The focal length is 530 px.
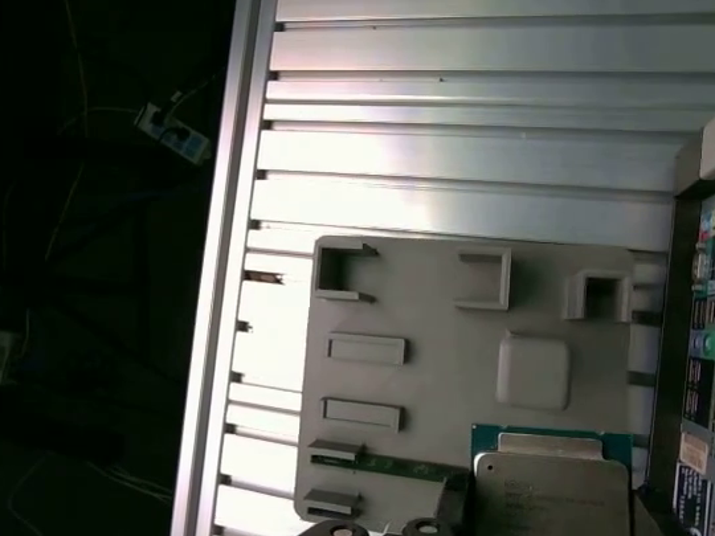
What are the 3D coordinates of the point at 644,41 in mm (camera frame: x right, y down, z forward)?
(184, -145, 341)

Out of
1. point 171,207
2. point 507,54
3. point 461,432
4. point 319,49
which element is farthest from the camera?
point 171,207

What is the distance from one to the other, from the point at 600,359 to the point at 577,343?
16mm

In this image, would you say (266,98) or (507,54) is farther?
(266,98)

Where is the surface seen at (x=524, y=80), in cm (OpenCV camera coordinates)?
(11.3, -12.6, 35.8)

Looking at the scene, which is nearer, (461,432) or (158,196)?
(461,432)

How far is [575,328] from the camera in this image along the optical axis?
0.326 meters

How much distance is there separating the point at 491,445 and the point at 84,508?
148.7 cm

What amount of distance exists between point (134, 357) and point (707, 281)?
132.2 cm

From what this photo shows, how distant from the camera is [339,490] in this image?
34.8 cm

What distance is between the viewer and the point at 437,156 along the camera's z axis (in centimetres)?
36.6

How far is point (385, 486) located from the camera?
13.45 inches

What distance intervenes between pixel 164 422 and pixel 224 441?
1.030 meters

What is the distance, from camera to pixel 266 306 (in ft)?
1.257

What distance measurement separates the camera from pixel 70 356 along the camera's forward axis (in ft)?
4.541

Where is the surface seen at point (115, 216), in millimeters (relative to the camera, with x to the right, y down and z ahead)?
(-639, -136, 1397)

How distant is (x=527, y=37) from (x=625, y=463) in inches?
11.73

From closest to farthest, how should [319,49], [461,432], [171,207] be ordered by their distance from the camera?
1. [461,432]
2. [319,49]
3. [171,207]

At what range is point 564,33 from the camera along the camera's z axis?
35.4cm

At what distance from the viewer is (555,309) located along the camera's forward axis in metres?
0.330

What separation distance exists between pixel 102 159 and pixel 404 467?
4.508 ft

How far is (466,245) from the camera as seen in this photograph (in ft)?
1.052

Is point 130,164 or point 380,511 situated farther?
point 130,164
